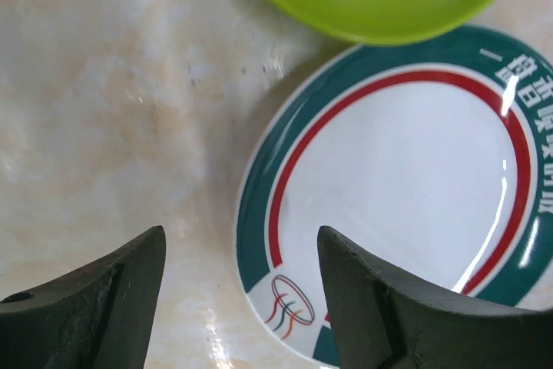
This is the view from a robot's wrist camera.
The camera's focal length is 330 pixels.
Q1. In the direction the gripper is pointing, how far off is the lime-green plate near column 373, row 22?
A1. About 7.8 cm.

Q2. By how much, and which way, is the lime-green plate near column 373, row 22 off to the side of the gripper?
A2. Right by 6.2 cm.

